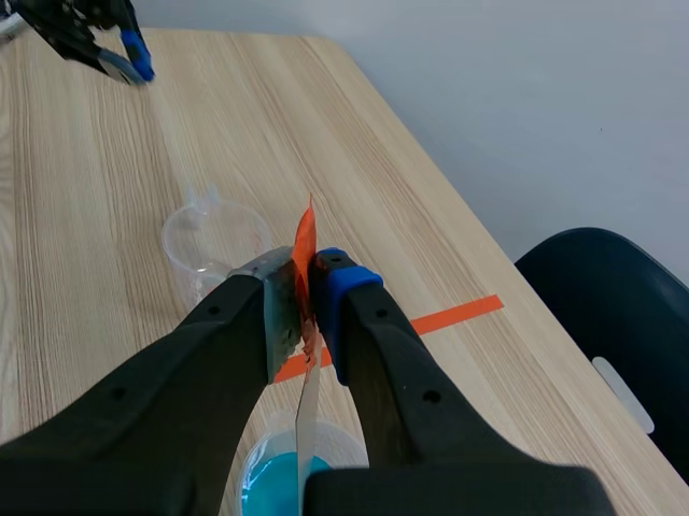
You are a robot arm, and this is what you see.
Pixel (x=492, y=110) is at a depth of 36 inches.
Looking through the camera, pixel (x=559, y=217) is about 43 inches away.
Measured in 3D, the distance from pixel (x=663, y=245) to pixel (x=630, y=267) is 28 inches.
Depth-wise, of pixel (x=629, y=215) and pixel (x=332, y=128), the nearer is pixel (x=332, y=128).
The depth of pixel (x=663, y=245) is 44 inches.
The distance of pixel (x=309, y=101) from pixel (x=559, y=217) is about 29 inches.
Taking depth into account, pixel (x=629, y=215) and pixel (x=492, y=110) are 18 inches apart.
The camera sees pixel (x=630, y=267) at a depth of 22 inches.
